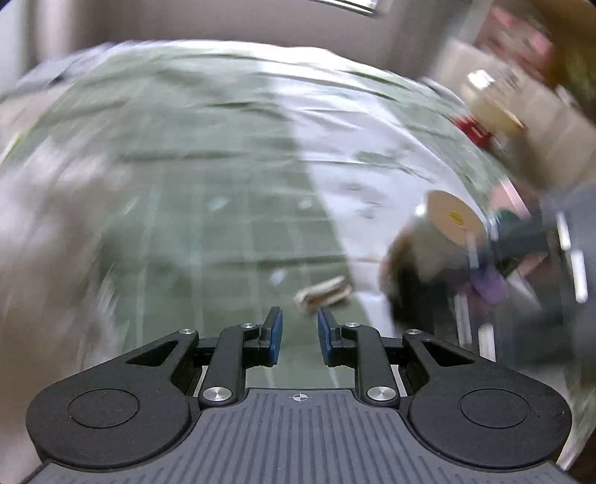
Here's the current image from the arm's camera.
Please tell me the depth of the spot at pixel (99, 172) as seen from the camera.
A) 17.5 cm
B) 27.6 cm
B)
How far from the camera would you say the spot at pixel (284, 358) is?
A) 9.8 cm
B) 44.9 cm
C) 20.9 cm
C)
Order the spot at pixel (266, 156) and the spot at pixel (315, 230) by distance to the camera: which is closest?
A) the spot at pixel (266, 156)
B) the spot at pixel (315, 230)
B)
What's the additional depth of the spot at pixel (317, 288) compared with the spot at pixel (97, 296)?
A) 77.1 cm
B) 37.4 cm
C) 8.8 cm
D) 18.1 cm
C)
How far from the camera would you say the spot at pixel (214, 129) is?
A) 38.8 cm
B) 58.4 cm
A)
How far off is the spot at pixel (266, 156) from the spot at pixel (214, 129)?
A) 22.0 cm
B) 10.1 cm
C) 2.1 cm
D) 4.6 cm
B)
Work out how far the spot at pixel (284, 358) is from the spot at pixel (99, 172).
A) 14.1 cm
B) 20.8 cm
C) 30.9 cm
C)
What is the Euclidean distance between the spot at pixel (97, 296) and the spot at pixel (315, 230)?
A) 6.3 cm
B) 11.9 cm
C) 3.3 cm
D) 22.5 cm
D)
